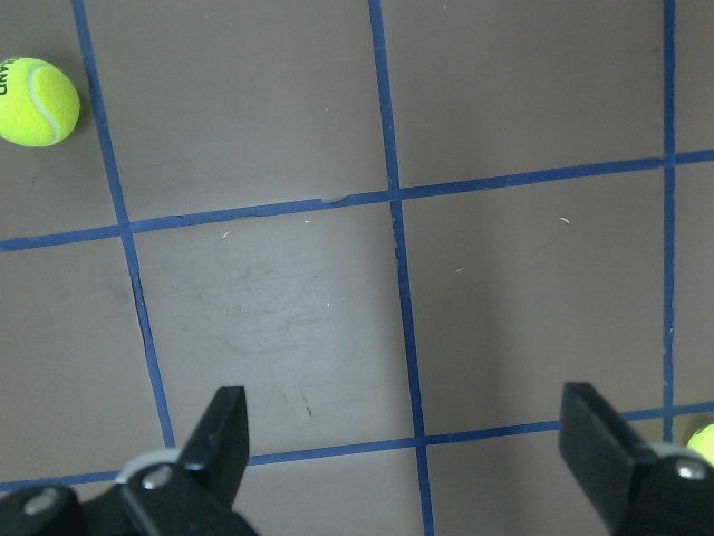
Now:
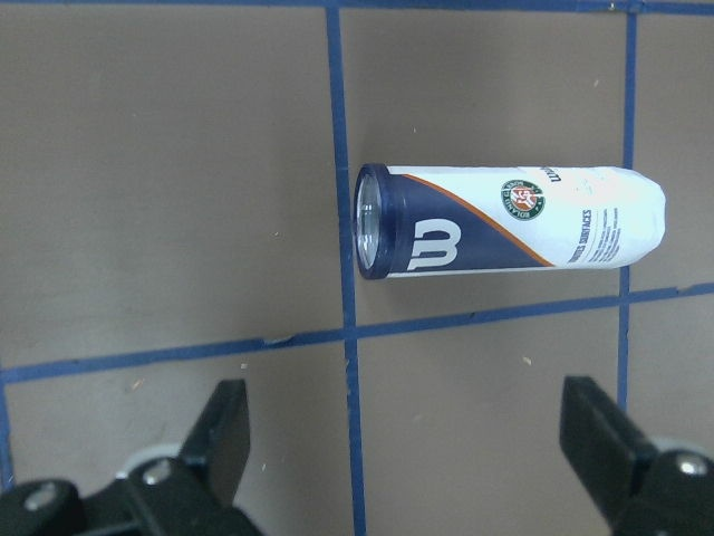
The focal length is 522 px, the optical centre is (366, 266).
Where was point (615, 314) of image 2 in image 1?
[659, 176]
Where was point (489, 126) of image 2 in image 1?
out of view
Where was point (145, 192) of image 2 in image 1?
[222, 77]
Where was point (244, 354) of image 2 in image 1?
[307, 212]
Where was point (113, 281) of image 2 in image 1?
[203, 152]
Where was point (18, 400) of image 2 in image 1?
[142, 245]
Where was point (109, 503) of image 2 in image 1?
on the gripper
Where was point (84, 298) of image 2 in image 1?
[183, 166]
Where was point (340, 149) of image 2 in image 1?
[380, 27]
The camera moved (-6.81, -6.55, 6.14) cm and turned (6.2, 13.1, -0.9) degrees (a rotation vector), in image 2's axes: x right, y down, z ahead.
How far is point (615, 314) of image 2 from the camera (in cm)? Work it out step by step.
In image 1: (659, 176)
Lens distortion: small
Without the rotation = (659, 176) rotated by (-6.2, -13.1, 0.9) degrees = (516, 242)
Parallax in x = 516 − 615 = -99 px
Pixels from centre = 516 − 366 = 150 px
Depth = (focal length × move right − pixels from centre × move ahead) ÷ parallax = (522 × (-6.81) − 150 × 6.14) ÷ (-99) = (-3554.82 − 921) ÷ (-99) = -4475.82 ÷ (-99) = 45.2 cm
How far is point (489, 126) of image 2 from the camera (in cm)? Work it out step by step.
In image 1: out of view, so can't triangulate
Depth ≈ 40.6 cm
